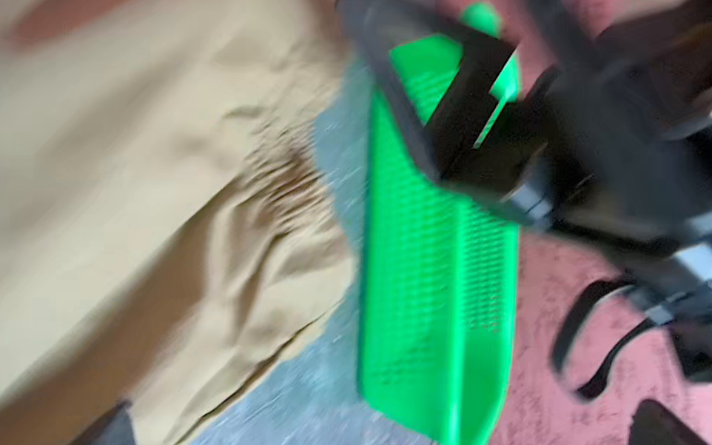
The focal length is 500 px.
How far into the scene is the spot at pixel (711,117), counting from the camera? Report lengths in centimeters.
roughly 9.0 cm
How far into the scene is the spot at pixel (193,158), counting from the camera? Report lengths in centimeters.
roughly 20.3 cm
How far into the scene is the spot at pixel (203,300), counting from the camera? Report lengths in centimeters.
roughly 21.6 cm
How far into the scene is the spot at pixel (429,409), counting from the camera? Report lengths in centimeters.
roughly 40.8 cm
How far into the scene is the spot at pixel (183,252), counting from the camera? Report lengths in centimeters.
roughly 22.2 cm
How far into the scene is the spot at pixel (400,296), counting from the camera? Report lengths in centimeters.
roughly 42.4 cm
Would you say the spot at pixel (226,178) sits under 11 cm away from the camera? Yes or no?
no
